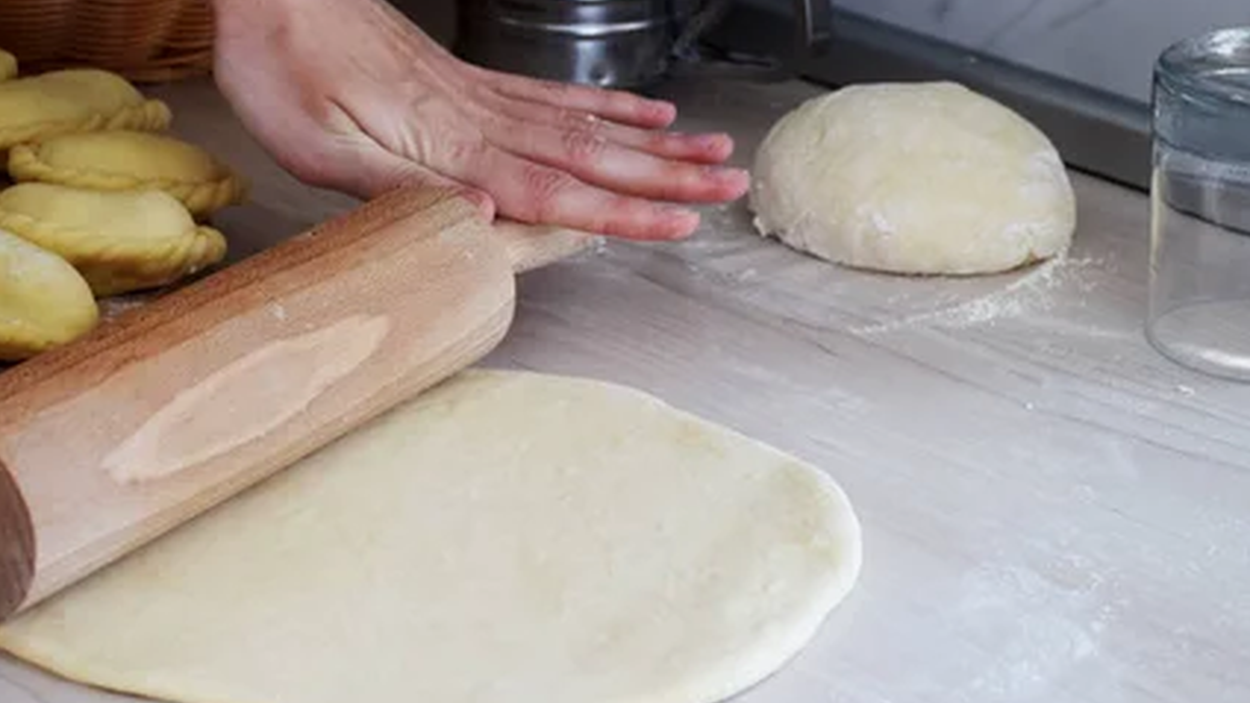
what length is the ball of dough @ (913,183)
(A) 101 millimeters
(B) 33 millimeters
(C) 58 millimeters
A
